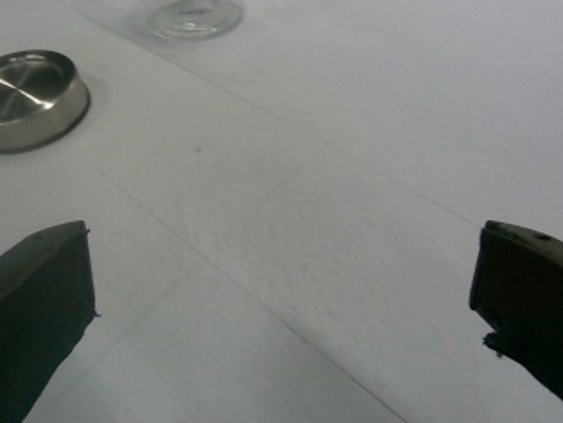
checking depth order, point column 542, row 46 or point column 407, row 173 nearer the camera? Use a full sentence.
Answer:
Between point column 542, row 46 and point column 407, row 173, the one closer to the camera is point column 407, row 173.
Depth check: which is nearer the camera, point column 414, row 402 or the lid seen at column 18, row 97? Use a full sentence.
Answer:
Comparing point column 414, row 402 with the lid seen at column 18, row 97, the nearer to the camera is point column 414, row 402.
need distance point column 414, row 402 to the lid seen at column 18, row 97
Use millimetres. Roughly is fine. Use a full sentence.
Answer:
The estimated distance from the lid seen at column 18, row 97 to point column 414, row 402 is 243mm.
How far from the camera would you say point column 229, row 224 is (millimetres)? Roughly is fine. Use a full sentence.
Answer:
From the lens, point column 229, row 224 is about 180mm away.
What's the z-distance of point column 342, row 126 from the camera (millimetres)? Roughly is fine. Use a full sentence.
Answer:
Looking through the camera, point column 342, row 126 is about 222mm away.
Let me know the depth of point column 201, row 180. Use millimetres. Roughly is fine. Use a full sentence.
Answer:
Point column 201, row 180 lies at roughly 194mm from the camera.
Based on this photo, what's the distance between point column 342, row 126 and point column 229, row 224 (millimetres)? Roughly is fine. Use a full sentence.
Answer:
The straight-line distance between point column 342, row 126 and point column 229, row 224 is 91mm.
